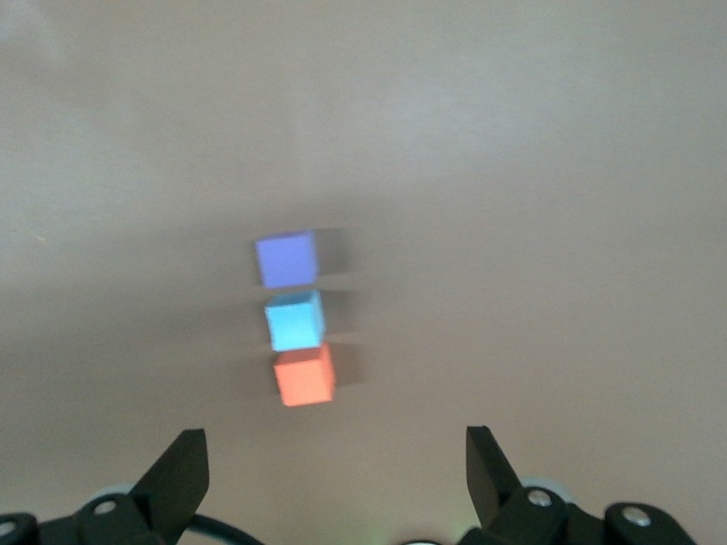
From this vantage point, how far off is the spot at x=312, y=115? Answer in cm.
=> 55.4 centimeters
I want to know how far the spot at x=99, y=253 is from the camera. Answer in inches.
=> 24.0 inches
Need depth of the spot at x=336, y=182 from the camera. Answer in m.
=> 0.575 meters
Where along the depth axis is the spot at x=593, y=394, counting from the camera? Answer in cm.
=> 64.3 centimeters
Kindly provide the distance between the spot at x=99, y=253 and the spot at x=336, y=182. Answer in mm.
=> 348 millimeters
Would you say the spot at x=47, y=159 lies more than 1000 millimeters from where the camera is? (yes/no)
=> no
